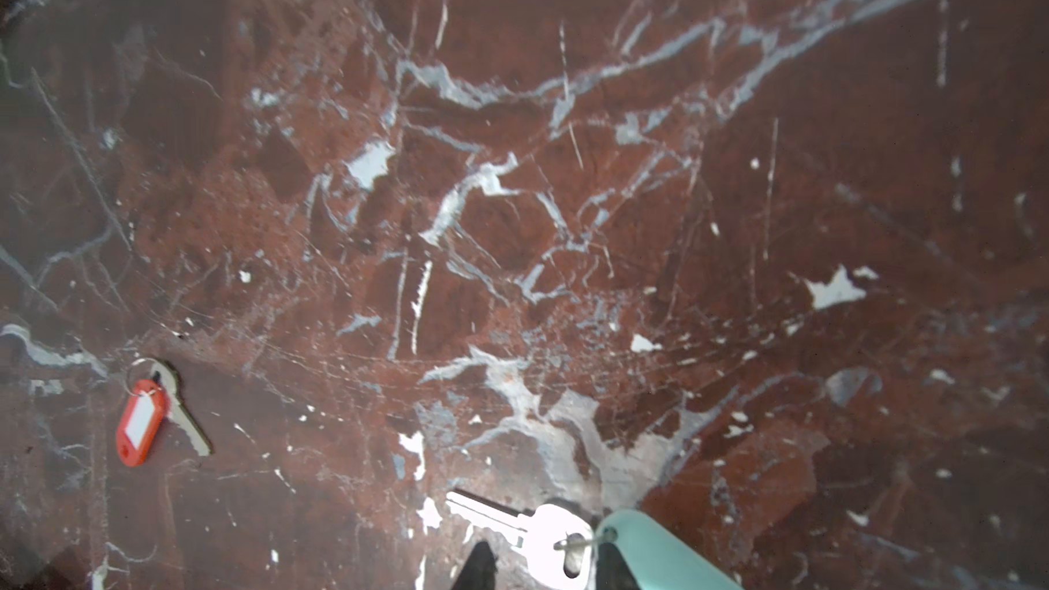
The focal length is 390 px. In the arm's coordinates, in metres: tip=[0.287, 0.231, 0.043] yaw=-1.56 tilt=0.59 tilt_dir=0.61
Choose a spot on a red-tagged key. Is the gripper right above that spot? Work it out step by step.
Red-tagged key: pixel (144, 412)
Spot straight below the gripper: (570, 508)
Error right in the picture ≈ -0.215 m
Error up in the picture ≈ 0.017 m
Picture right, in the arm's axes = (cos(yaw), sin(yaw)) = (cos(-1.56), sin(-1.56)) = (0.011, -1.000)
Picture up, in the arm's axes = (-sin(yaw), cos(yaw)) = (1.000, 0.011)
Move = error right × picture right + error up × picture up = -0.215 × (0.011, -1.000) + 0.017 × (1.000, 0.011) = (0.015, 0.215) m
New position = tip + move = (0.287, 0.231) + (0.015, 0.215) = (0.302, 0.446) m
Distance to move = √(0.015² + 0.215²) = 0.216 m
Lined up (within 0.02 m)? 0.216 ≥ 0.02, so no
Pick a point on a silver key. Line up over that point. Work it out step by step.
Silver key: pixel (167, 376)
Spot straight below the gripper: (570, 508)
Error right in the picture ≈ -0.199 m
Error up in the picture ≈ 0.034 m
Picture right, in the arm's axes = (cos(yaw), sin(yaw)) = (cos(-1.56), sin(-1.56)) = (0.011, -1.000)
Picture up, in the arm's axes = (-sin(yaw), cos(yaw)) = (1.000, 0.011)
Move = error right × picture right + error up × picture up = -0.199 × (0.011, -1.000) + 0.034 × (1.000, 0.011) = (0.032, 0.199) m
New position = tip + move = (0.287, 0.231) + (0.032, 0.199) = (0.319, 0.430) m
Distance to move = √(0.032² + 0.199²) = 0.202 m
Already lined up (within 0.02 m)? 0.202 ≥ 0.02, so no
